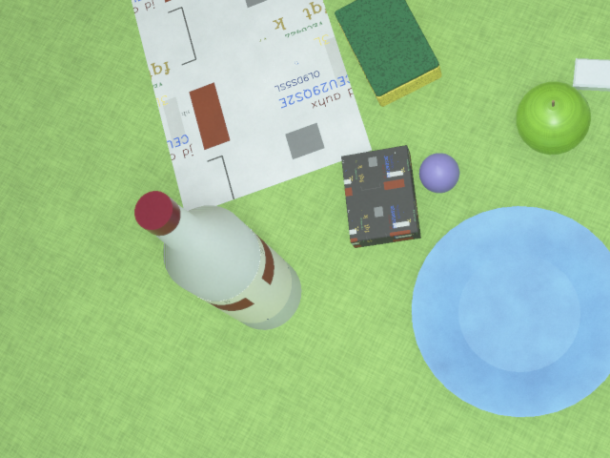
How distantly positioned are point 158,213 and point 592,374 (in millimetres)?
429

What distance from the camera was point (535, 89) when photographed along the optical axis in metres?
0.932

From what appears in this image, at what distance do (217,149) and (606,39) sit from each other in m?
0.417

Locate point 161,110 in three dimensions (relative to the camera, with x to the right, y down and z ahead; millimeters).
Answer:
(-159, -131, 1084)

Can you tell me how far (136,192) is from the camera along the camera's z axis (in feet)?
3.493

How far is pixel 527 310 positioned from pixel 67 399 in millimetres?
479

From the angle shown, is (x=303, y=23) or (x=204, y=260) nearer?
(x=204, y=260)

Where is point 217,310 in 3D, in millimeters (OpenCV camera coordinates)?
(-90, 84, 1006)

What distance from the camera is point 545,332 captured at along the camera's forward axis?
3.015 feet

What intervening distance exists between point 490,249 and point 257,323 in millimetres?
237

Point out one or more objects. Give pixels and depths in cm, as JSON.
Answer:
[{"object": "bottle", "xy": [222, 260], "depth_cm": 79.5}, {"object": "box", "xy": [380, 197], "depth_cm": 97.0}, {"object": "ball", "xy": [439, 173], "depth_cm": 94.8}, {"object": "plate", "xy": [520, 311], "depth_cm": 92.9}]

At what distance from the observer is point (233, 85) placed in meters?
1.071

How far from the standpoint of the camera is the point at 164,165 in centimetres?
106.5

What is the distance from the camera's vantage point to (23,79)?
113.9 cm

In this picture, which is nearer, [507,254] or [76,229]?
[507,254]

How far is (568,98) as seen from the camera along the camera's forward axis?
0.913 metres

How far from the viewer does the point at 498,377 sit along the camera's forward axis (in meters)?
0.915

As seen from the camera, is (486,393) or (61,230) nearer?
(486,393)
